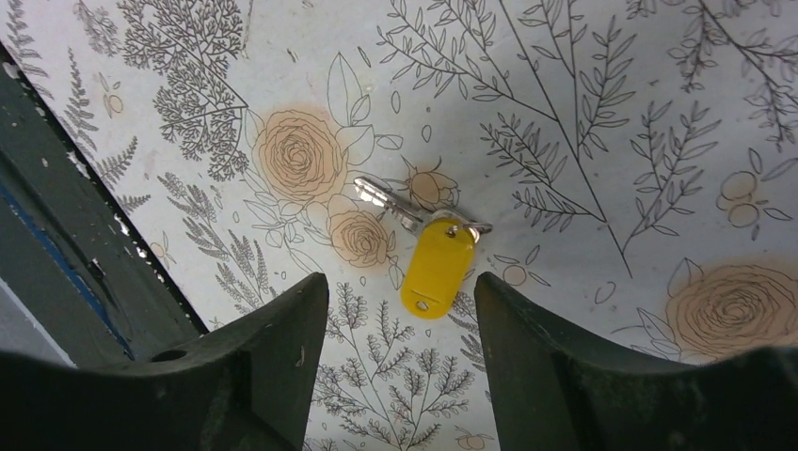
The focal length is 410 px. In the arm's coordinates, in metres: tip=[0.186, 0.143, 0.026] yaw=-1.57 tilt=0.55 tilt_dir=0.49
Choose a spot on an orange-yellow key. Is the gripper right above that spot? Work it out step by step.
Orange-yellow key: at (444, 249)
Going straight down, the gripper lands at: (413, 258)
Error right in the picture ≈ 0.013 m
Error up in the picture ≈ 0.006 m
Picture right, in the arm's axes = (cos(yaw), sin(yaw)) = (cos(-1.57), sin(-1.57)) = (0.001, -1.000)
Picture up, in the arm's axes = (-sin(yaw), cos(yaw)) = (1.000, 0.001)
Move = error right × picture right + error up × picture up = 0.013 × (0.001, -1.000) + 0.006 × (1.000, 0.001) = (0.006, -0.013) m
New position = tip + move = (0.186, 0.143) + (0.006, -0.013) = (0.192, 0.130) m
Distance to move = √(0.006² + (-0.013)²) = 0.014 m
Lined up (within 0.02 m)? 0.014 < 0.02, so yes
